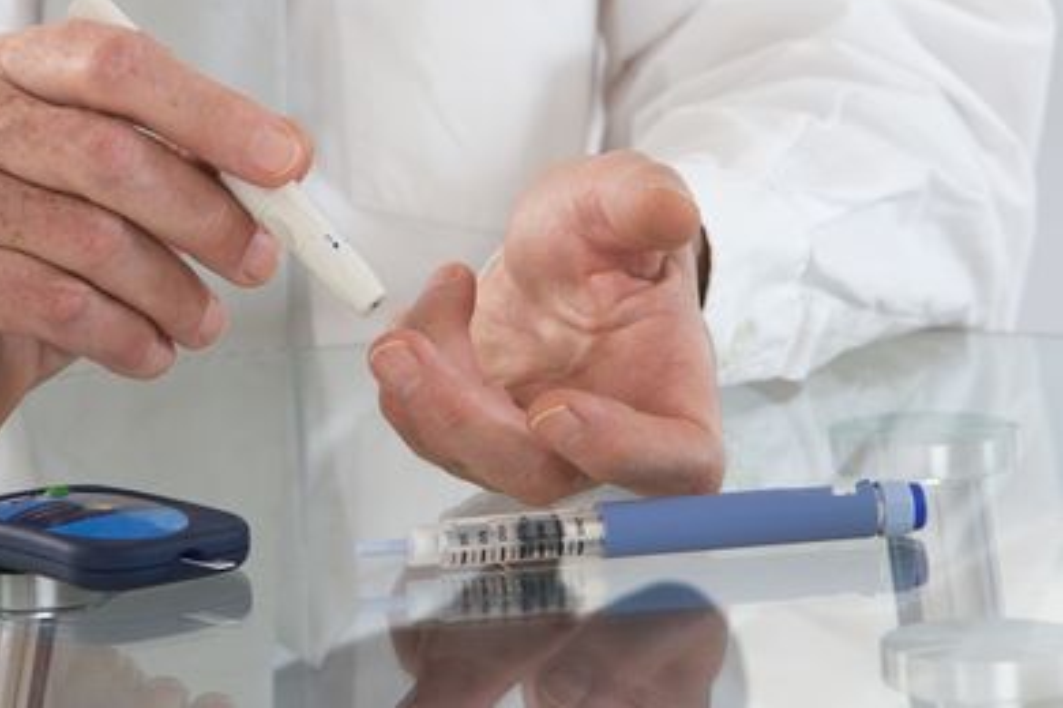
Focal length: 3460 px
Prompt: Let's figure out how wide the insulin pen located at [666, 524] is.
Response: About 14 mm

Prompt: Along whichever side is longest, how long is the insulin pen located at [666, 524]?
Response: About 140 mm

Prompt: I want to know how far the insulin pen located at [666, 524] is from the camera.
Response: About 885 mm

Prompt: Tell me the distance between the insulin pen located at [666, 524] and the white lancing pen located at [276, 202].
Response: About 147 mm

